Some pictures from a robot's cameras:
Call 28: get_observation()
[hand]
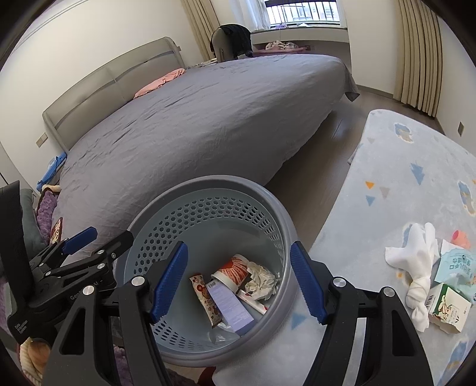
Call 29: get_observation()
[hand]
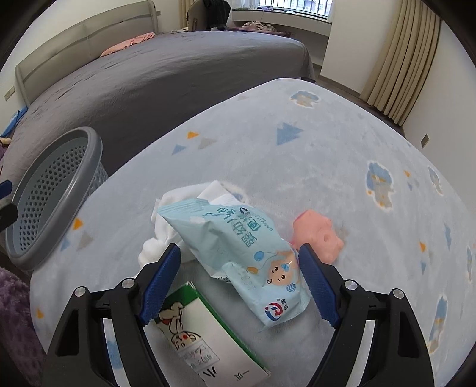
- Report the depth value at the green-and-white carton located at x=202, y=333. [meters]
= 0.087
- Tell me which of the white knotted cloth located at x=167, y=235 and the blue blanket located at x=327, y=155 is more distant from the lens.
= blue blanket
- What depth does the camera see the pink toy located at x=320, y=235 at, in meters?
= 0.125
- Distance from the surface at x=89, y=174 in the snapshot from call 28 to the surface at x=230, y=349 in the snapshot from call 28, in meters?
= 0.644
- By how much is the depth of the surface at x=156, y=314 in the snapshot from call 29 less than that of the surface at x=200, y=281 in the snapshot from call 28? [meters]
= 0.307
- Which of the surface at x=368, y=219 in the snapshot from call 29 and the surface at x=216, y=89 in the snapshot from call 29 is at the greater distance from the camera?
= surface at x=216, y=89 in the snapshot from call 29
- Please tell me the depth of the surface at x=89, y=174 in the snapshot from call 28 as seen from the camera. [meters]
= 0.462
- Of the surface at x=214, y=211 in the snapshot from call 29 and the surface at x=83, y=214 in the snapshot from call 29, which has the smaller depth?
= surface at x=214, y=211 in the snapshot from call 29
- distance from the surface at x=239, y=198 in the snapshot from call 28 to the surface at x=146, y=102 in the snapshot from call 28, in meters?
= 1.206
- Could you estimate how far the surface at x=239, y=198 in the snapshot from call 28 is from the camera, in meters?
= 0.279
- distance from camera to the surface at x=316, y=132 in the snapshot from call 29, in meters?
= 0.235
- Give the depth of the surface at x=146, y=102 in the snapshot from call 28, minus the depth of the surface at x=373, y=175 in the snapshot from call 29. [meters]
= 0.822
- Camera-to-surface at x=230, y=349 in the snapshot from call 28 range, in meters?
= 0.123
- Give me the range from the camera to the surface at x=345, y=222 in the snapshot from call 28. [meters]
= 0.195
